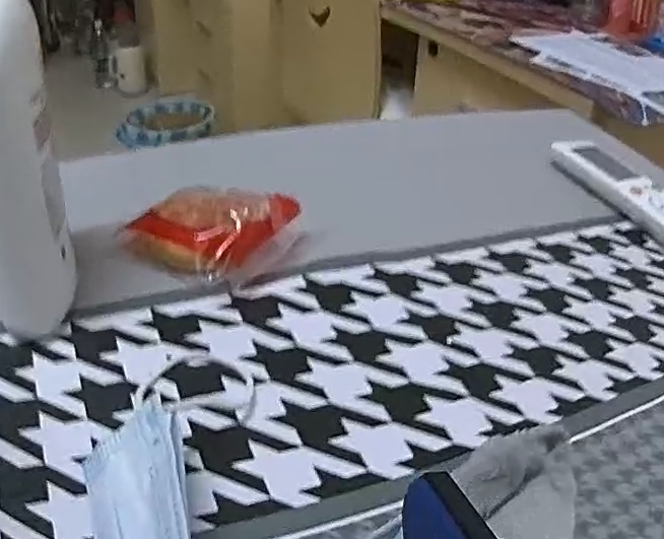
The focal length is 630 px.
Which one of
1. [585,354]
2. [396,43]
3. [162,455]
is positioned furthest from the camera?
[396,43]

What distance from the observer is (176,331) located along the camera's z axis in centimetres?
25.0

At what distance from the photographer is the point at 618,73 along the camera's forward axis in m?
0.69

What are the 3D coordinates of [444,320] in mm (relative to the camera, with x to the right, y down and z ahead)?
(50, 22, 274)

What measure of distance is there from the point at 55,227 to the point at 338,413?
13.0cm

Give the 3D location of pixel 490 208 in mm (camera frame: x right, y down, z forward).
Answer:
(95, -36, 364)

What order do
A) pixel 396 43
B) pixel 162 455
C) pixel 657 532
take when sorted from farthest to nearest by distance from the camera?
pixel 396 43 → pixel 657 532 → pixel 162 455

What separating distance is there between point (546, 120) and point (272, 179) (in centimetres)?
27.3

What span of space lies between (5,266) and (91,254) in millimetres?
75

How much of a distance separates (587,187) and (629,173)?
33 millimetres

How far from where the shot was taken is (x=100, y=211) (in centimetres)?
31.9

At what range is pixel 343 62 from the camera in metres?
1.02

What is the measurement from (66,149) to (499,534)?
210.5cm

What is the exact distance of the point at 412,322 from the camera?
27.0 cm

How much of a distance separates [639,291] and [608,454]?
125 mm

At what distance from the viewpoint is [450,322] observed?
0.895 ft

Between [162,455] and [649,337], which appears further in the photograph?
[649,337]

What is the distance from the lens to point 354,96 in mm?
1021

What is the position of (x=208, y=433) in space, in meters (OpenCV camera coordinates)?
(-0.042, 0.057, 0.209)

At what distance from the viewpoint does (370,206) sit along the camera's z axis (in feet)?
1.14

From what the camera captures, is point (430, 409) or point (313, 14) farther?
point (313, 14)

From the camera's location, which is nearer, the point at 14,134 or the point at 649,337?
the point at 14,134

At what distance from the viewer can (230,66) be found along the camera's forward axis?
162.8 cm
